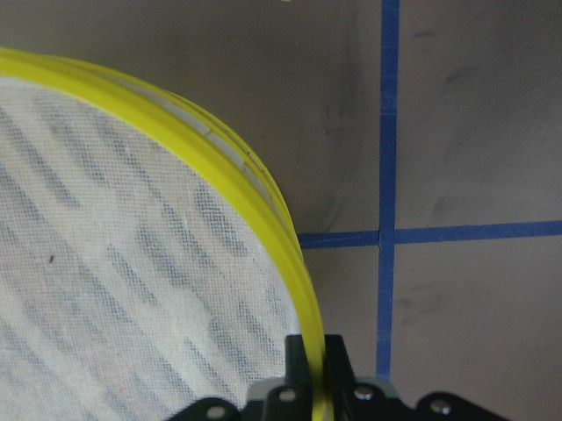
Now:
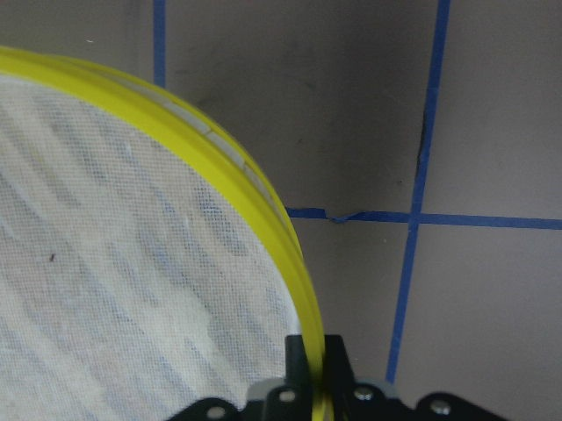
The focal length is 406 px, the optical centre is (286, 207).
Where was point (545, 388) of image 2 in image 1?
out of view
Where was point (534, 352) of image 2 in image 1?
out of view
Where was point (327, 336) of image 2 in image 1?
on the gripper
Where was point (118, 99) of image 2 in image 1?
moved
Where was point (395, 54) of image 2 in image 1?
out of view
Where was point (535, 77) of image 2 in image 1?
out of view
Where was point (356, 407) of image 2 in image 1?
on the gripper
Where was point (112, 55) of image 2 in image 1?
[323, 20]
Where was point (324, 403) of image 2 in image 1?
moved
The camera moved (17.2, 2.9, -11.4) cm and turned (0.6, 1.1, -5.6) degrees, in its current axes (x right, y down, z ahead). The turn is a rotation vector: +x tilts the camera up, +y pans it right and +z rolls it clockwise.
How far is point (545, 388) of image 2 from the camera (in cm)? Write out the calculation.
Same point in image 1: out of view, so can't triangulate
Depth by eye ≈ 43.1 cm
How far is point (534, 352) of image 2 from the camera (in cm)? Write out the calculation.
Same point in image 1: out of view, so can't triangulate
Depth by eye ≈ 41.9 cm
